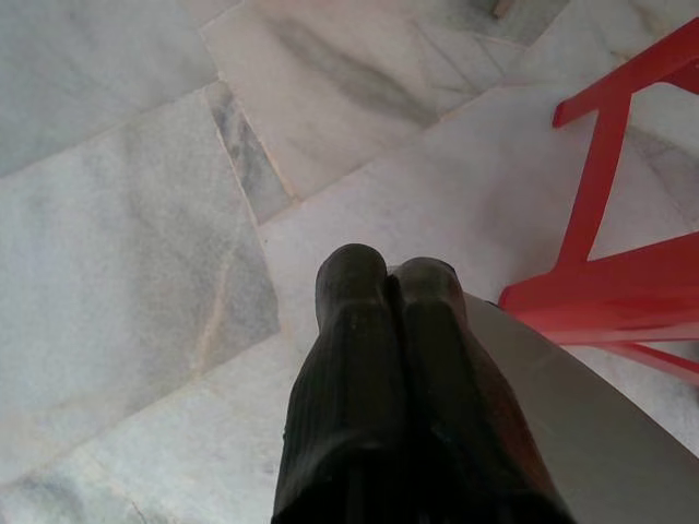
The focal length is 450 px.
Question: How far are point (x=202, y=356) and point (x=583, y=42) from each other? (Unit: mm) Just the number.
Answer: 658

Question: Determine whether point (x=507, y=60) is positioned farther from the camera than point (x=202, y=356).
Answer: Yes.

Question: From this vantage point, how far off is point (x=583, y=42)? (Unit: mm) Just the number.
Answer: 615

